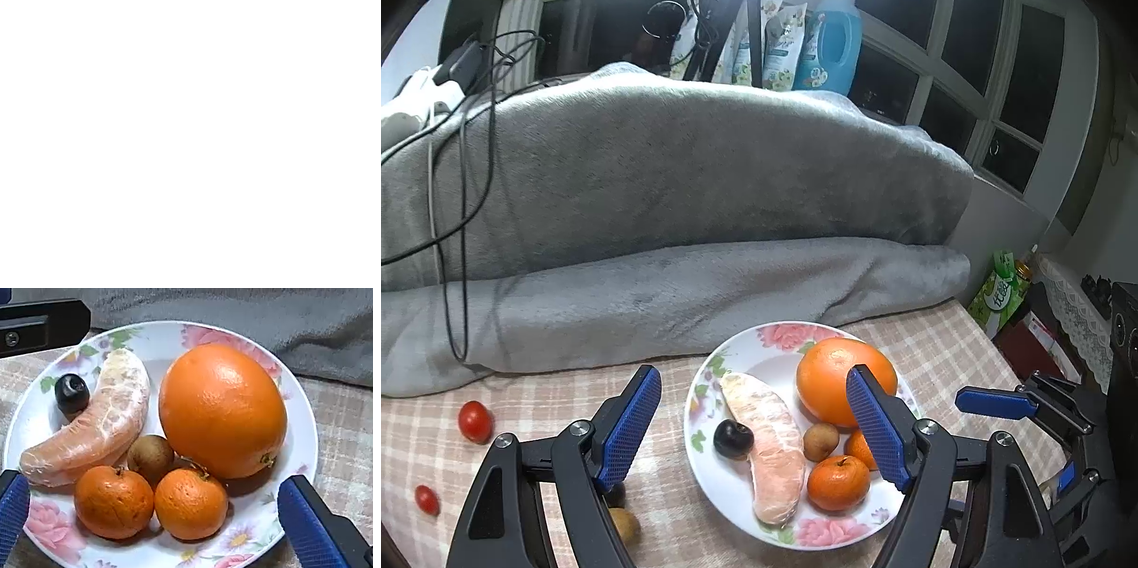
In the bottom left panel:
grip width for the dark round fruit at pixel (73, 391) = 22mm.
